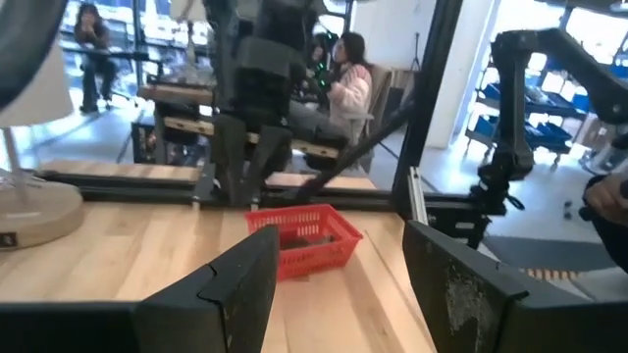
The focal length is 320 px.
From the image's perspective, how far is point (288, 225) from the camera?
1.743 feet

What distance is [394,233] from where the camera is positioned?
0.613m

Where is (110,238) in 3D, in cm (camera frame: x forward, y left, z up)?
(47.7, 31.1, -8.9)

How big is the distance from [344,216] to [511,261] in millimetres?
2001

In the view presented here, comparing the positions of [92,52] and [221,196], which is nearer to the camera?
[221,196]

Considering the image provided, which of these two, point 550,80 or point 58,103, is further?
point 550,80

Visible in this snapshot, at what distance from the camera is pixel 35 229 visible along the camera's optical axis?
1.426 feet

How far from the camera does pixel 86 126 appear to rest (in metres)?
3.365

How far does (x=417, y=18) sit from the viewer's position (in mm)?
4096

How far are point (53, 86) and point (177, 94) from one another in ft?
4.537

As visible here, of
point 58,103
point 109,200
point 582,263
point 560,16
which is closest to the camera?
point 58,103

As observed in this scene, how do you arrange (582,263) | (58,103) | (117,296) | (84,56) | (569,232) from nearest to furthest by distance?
(117,296) < (58,103) < (582,263) < (569,232) < (84,56)

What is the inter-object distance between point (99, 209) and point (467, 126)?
452.1 centimetres

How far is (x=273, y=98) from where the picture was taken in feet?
0.984

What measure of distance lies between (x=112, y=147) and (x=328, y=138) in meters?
3.226

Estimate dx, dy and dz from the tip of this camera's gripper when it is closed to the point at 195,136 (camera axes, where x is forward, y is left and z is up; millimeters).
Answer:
(213, 132, 63)

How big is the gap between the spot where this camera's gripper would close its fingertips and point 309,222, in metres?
0.446

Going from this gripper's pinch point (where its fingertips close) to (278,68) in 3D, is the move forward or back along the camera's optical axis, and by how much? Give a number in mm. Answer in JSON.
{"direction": "forward", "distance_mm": 161}

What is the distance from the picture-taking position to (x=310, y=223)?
55.3 centimetres

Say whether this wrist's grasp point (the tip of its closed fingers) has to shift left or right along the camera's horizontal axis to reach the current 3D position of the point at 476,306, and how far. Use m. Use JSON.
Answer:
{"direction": "right", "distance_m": 0.024}

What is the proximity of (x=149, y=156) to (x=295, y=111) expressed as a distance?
2.269 meters

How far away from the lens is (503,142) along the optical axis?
2.267 ft

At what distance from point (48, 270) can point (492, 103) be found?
14.990ft

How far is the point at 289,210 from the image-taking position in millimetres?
532

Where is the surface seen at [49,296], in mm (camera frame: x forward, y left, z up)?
(364, 309, -136)

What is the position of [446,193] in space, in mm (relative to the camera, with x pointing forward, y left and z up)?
(779, -322, -34)

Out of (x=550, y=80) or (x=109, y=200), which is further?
(x=550, y=80)
